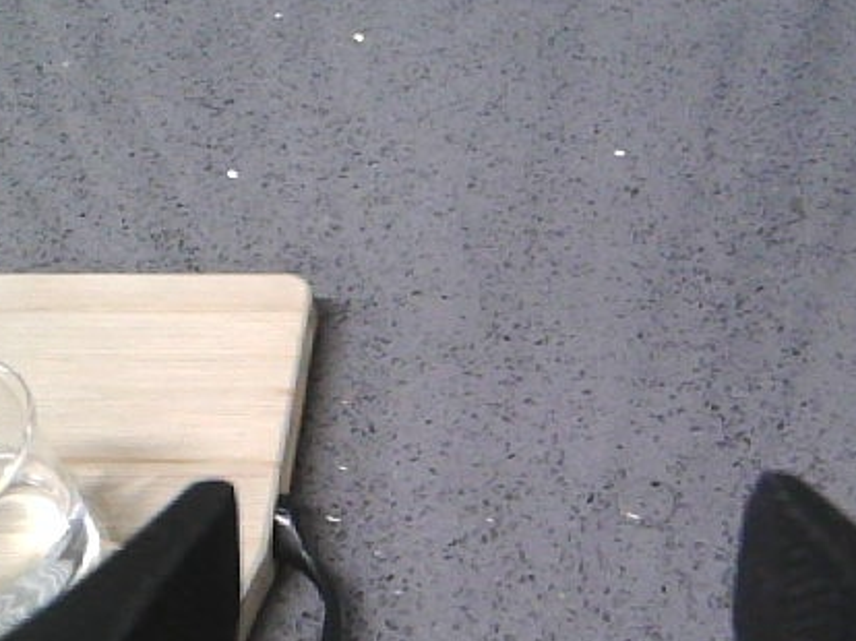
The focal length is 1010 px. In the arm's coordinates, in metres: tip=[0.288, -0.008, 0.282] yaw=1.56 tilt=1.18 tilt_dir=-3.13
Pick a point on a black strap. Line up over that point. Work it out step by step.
Black strap: pixel (327, 633)
Spot straight below the gripper: below the image
Offset right in the image: about -0.054 m
Offset up in the image: about 0.063 m
Image right, in the arm's axes = (cos(yaw), sin(yaw)) = (cos(1.56), sin(1.56)) = (0.011, 1.000)
Image up, in the arm's axes = (-sin(yaw), cos(yaw)) = (-1.000, 0.011)
Move = offset right * image right + offset up * image up = -0.054 * (0.011, 1.000) + 0.063 * (-1.000, 0.011) = (-0.064, -0.053) m
Goal = tip + move = (0.288, -0.008) + (-0.064, -0.053) = (0.224, -0.061) m
Length of the move = sqrt((-0.064)^2 + (-0.053)^2) = 0.083 m
Lined up before moving (within 0.02 m)? 0.083 >= 0.02, so no
